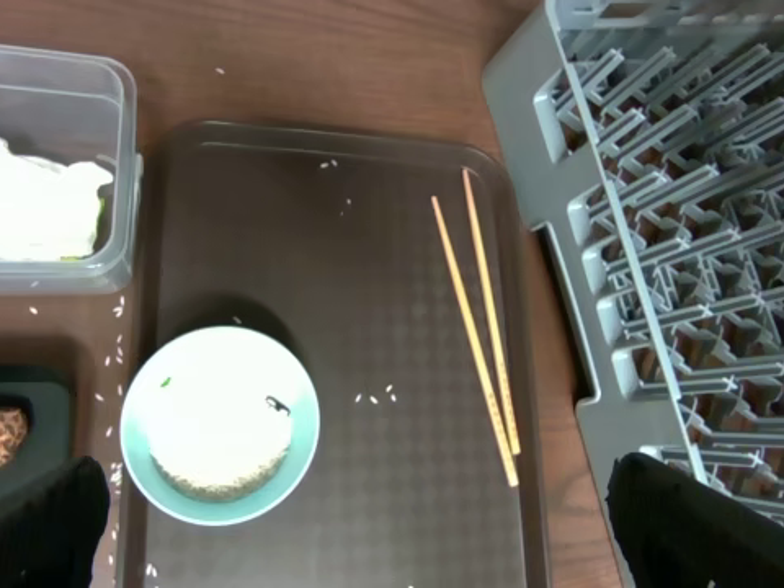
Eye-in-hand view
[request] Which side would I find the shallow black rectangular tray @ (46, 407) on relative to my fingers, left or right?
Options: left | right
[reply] left
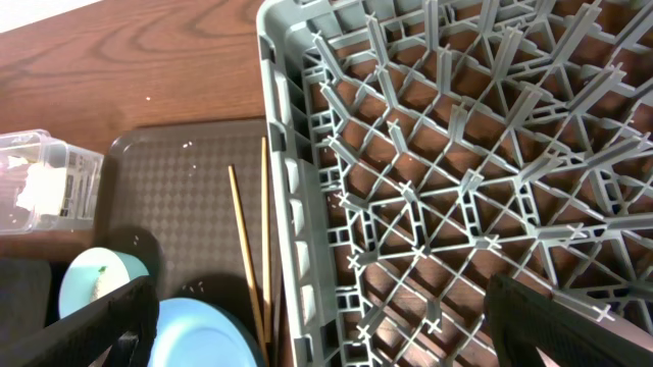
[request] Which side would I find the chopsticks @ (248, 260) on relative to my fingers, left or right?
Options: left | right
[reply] left
